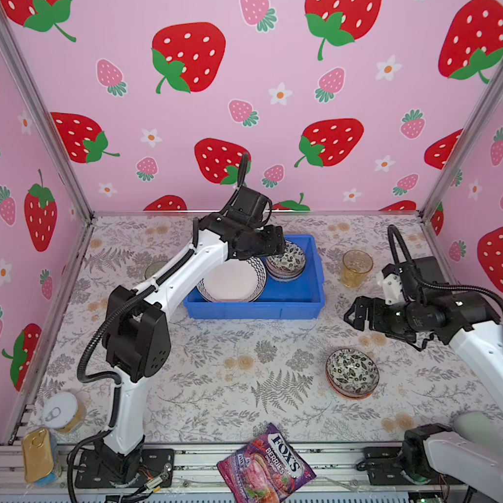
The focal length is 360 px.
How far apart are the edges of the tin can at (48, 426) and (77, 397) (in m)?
0.077
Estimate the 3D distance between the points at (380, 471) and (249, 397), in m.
0.312
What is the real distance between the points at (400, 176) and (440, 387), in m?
0.656
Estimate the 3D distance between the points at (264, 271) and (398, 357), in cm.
41.1
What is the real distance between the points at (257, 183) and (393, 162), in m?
0.434
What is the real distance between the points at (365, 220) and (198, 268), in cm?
82.8
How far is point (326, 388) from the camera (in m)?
0.861
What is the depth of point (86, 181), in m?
1.170
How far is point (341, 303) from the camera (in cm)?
102.1
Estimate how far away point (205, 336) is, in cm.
95.3
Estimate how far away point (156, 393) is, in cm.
86.2
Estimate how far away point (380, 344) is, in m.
0.938
